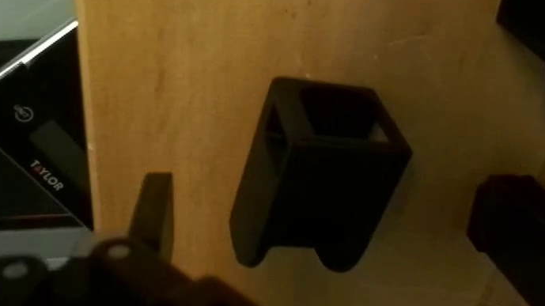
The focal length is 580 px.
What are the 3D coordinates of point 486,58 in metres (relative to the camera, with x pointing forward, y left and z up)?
(0.243, -0.087, 0.039)

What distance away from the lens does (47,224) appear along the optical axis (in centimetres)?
42.0

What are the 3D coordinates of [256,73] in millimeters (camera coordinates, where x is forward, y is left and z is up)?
(226, 6, 31)

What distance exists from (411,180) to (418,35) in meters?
0.08

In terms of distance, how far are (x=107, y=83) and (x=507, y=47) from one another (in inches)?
6.32

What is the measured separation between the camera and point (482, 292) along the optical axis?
344mm

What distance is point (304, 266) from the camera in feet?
0.99

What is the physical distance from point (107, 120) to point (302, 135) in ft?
0.26

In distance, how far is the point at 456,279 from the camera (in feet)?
1.09

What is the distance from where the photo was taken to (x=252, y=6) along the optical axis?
209mm

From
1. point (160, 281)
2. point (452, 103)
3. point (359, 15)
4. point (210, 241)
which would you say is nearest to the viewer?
point (160, 281)

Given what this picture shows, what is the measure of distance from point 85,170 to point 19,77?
0.08m

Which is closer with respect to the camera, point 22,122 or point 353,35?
point 353,35

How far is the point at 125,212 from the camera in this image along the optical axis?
26.0cm

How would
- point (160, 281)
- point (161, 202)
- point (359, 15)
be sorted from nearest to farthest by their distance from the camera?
1. point (160, 281)
2. point (161, 202)
3. point (359, 15)

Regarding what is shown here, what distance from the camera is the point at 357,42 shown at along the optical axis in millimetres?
226

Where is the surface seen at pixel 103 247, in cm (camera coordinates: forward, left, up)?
(11.4, 3.4, -1.9)

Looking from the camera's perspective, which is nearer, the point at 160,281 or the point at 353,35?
the point at 160,281

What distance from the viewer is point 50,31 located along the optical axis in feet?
1.16

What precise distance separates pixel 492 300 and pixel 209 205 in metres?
0.18

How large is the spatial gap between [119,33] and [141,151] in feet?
0.18

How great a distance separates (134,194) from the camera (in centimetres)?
25.4

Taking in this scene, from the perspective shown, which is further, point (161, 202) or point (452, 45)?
point (452, 45)
